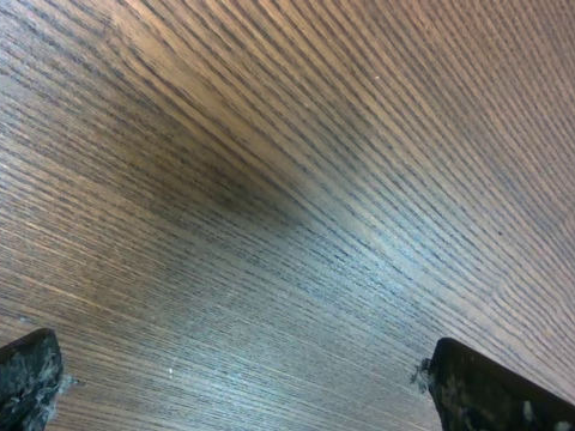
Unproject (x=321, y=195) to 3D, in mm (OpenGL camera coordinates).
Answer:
(10, 6, -116)

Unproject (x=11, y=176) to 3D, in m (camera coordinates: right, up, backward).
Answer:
(-0.064, 0.009, -0.084)

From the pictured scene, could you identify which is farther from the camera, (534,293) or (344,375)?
(534,293)

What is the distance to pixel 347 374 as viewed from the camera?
156 mm

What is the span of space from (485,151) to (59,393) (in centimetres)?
15.5

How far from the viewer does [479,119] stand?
0.413 ft

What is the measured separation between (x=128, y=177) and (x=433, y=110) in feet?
0.290

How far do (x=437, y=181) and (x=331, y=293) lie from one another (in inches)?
2.00

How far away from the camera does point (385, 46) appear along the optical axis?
10.4 centimetres

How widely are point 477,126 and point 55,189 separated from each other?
123mm

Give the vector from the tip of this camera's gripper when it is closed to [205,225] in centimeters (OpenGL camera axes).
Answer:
(-1.3, 3.1, -1.2)

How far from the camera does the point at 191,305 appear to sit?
0.116m

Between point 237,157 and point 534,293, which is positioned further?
point 534,293

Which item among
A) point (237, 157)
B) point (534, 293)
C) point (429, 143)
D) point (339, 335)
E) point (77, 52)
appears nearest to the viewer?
point (77, 52)

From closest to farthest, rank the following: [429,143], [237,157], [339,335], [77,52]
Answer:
1. [77,52]
2. [237,157]
3. [429,143]
4. [339,335]

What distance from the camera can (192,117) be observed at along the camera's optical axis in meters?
0.094

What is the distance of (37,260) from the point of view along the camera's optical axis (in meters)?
0.094

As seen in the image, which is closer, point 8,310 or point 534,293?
point 8,310

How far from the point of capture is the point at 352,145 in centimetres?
11.3

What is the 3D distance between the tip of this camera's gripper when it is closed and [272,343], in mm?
42

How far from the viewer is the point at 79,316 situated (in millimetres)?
105

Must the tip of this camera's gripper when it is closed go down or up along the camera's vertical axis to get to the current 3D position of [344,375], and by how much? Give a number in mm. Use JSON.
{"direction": "down", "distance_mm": 29}

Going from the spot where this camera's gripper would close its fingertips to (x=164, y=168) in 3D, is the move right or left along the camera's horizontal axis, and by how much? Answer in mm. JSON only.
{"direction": "left", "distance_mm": 21}

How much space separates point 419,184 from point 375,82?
0.125 ft

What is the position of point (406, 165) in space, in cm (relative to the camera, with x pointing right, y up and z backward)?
(3.6, 1.5, -12.3)

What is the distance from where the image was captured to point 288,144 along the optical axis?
4.17 inches

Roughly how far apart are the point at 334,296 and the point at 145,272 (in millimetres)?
64
